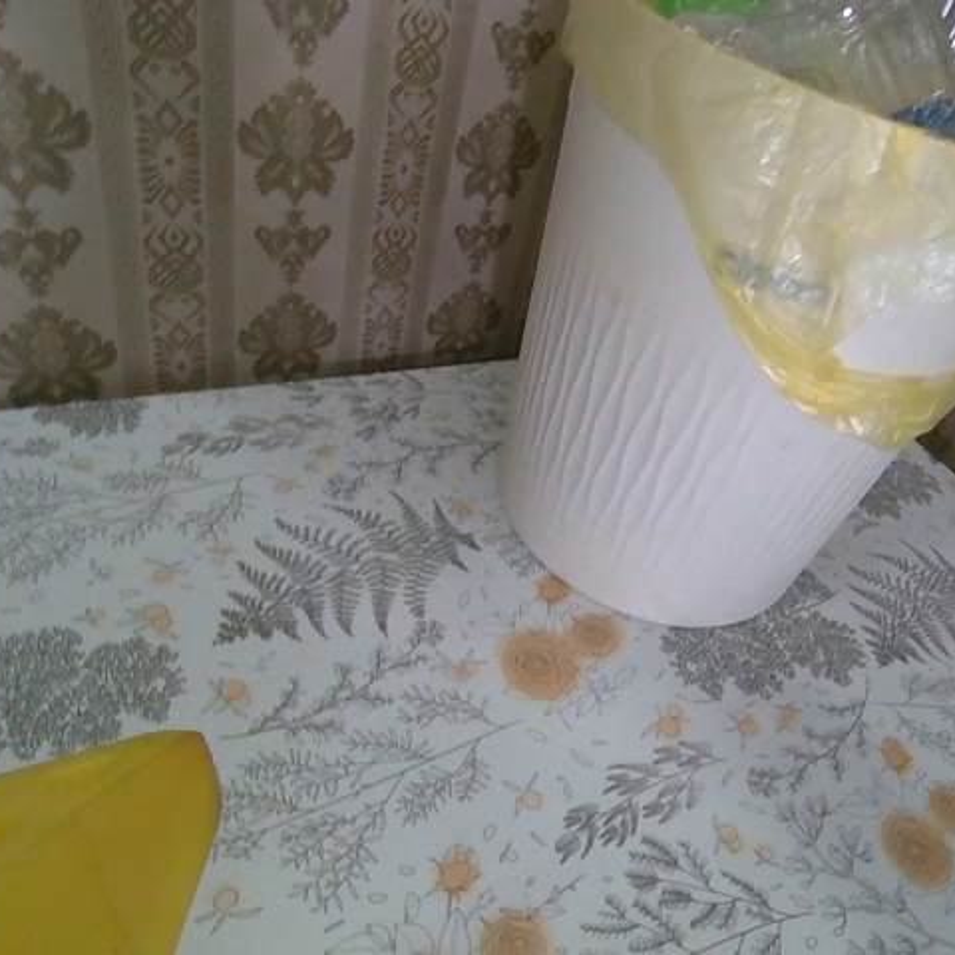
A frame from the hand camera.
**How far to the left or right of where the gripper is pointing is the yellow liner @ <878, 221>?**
Just about 101 mm right.

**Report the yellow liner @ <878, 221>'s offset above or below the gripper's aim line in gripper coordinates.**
It's 34 mm up.

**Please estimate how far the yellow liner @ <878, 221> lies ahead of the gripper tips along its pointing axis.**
217 mm in the pointing direction.

